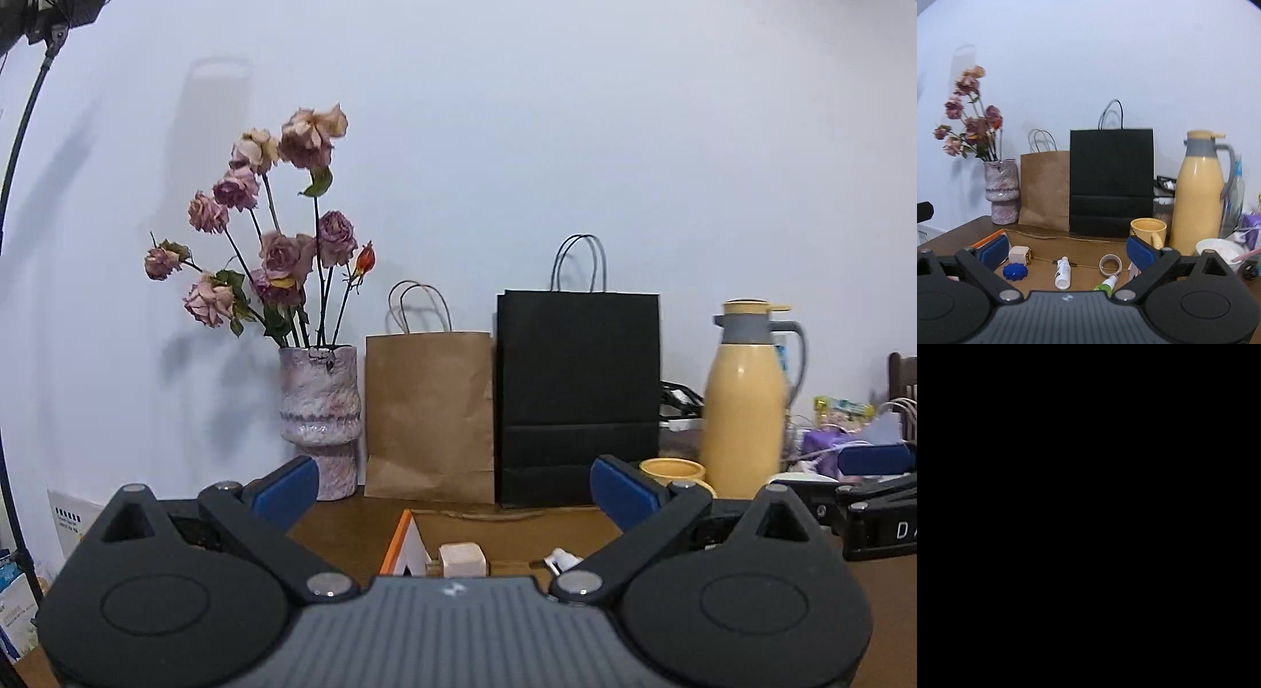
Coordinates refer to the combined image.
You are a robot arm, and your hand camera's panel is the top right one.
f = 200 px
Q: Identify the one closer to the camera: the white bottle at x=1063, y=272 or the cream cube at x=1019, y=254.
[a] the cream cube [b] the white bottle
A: [b] the white bottle
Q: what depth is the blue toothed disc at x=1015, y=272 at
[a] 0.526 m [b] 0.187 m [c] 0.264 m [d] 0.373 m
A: [d] 0.373 m
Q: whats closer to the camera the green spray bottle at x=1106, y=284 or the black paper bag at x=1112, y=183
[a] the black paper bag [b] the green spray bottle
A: [b] the green spray bottle
